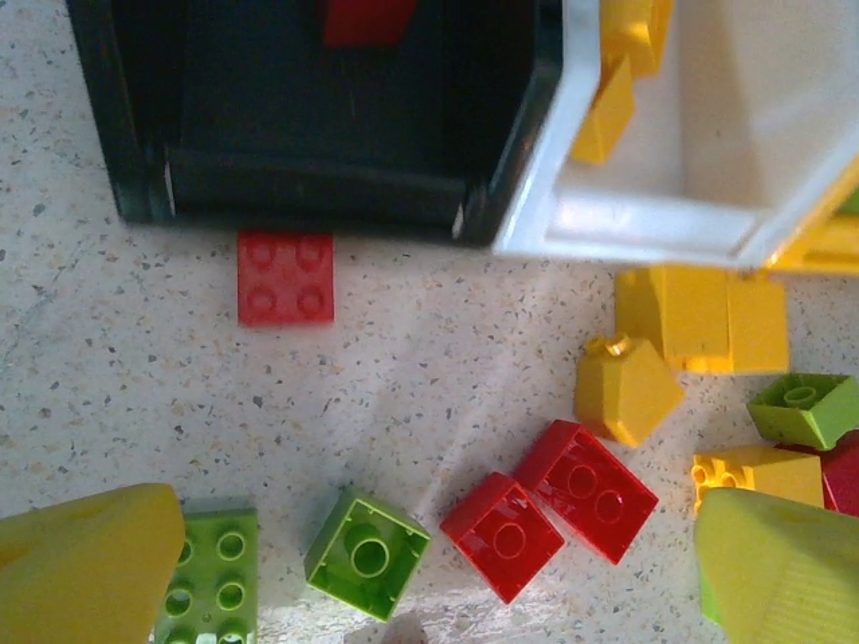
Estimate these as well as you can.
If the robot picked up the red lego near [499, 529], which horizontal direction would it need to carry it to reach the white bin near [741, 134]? right
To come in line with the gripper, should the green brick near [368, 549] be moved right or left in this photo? right
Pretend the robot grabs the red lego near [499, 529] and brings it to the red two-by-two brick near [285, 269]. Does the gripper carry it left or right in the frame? left
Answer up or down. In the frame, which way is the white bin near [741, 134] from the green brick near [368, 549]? up
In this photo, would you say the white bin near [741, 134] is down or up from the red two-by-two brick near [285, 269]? up
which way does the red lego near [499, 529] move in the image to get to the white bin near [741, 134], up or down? up
